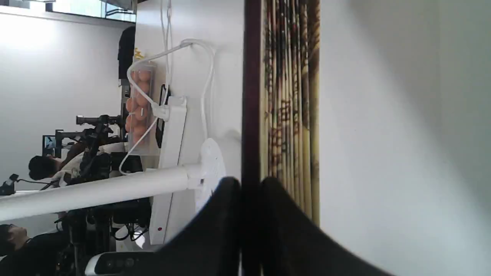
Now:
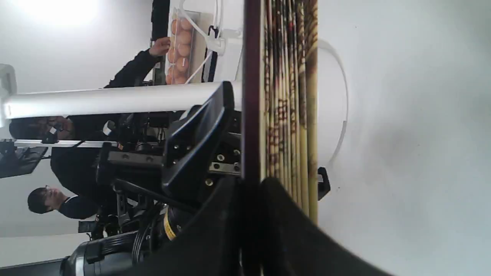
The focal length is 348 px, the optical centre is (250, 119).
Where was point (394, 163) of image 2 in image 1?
hidden
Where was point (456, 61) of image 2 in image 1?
hidden
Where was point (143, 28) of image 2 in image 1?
[110, 64]
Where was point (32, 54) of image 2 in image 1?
out of view
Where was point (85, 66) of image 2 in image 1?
[50, 104]
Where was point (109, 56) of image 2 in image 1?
[75, 93]
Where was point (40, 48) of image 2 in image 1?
[3, 87]
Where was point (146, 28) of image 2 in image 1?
[113, 65]
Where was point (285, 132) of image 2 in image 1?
moved
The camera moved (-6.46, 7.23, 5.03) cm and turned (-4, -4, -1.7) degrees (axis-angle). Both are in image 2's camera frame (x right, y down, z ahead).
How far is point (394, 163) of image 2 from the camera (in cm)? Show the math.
Match in image 1: hidden, so can't triangulate
Estimated depth ~ 27.3 cm
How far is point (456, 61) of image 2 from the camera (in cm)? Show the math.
Match in image 1: hidden, so can't triangulate
Estimated depth ~ 22.3 cm
